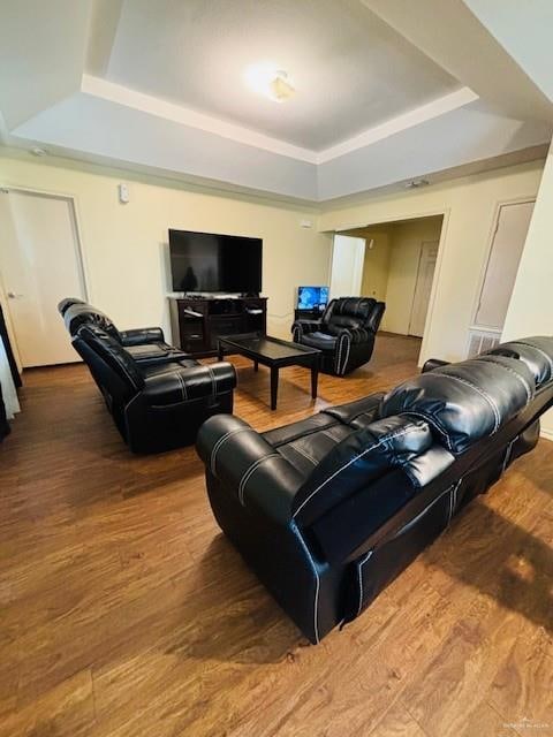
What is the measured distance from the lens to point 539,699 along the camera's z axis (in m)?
0.94

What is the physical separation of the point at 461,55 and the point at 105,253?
3.93 metres

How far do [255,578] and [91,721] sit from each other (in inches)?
24.7

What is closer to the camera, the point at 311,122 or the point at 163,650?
the point at 163,650

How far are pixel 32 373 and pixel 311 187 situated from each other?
181 inches

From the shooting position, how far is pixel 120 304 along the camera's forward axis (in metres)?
4.10

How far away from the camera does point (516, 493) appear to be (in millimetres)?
1867

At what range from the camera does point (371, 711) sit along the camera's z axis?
2.99ft

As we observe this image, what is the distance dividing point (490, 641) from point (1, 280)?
15.8ft

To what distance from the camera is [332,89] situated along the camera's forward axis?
2709mm

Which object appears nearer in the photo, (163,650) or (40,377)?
(163,650)

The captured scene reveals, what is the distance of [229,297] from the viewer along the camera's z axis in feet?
15.4

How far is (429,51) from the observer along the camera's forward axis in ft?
5.86

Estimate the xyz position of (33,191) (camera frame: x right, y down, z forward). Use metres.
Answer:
(-2.74, -2.00, 3.41)

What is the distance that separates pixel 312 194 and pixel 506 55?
327 centimetres

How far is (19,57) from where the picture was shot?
210cm

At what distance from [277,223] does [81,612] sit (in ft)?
17.4

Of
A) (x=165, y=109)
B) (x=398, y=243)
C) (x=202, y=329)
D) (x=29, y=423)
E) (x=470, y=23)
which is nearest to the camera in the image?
(x=470, y=23)

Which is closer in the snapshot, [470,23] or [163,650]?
[163,650]

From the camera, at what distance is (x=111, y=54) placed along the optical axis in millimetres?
2361

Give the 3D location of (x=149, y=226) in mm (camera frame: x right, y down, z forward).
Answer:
(-1723, -1926, 4086)

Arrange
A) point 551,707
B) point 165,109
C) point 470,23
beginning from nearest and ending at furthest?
1. point 551,707
2. point 470,23
3. point 165,109

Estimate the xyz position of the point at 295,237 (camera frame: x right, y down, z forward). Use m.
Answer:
(0.34, -2.34, 5.41)
